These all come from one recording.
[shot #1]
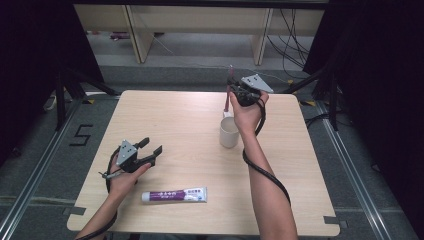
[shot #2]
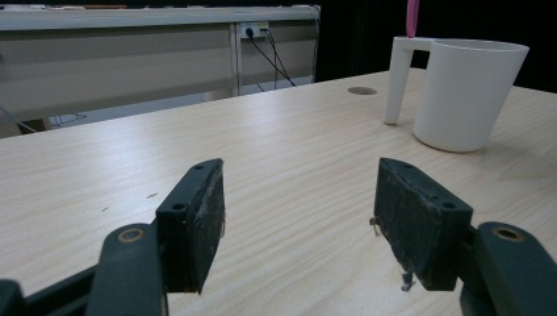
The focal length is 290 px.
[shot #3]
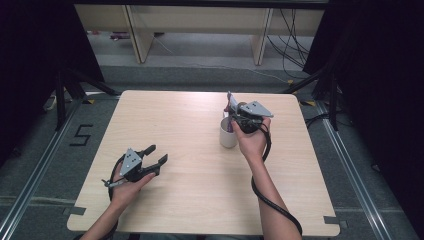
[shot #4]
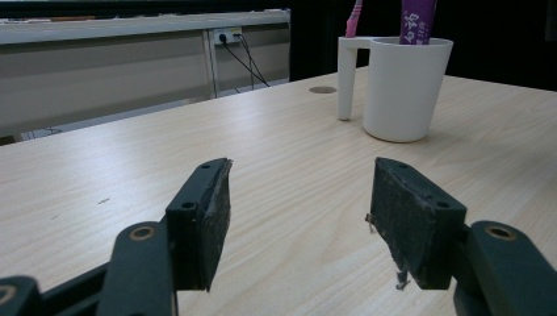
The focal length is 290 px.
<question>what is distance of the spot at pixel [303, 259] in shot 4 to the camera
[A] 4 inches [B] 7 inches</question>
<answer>B</answer>
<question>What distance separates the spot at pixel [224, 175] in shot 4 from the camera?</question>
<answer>4 inches.</answer>
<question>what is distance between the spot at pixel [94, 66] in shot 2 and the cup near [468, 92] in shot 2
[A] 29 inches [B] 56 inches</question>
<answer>B</answer>
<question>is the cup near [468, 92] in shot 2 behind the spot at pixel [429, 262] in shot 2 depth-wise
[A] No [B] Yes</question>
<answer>B</answer>
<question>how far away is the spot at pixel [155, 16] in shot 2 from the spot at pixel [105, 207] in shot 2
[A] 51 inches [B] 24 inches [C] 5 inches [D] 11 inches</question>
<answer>A</answer>
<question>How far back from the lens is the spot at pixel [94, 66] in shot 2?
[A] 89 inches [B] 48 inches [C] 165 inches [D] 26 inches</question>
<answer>B</answer>
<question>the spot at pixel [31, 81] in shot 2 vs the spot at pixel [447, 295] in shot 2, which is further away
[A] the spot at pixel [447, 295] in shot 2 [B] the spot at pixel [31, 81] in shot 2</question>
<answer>B</answer>
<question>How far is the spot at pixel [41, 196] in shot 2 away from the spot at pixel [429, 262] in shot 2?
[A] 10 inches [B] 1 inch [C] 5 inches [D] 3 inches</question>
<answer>A</answer>
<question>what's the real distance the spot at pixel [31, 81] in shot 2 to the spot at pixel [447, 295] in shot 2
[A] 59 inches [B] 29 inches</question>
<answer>A</answer>
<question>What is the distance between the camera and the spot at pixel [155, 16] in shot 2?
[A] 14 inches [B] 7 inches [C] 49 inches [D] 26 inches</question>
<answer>C</answer>
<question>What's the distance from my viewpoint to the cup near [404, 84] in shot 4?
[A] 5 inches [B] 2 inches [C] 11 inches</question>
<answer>C</answer>
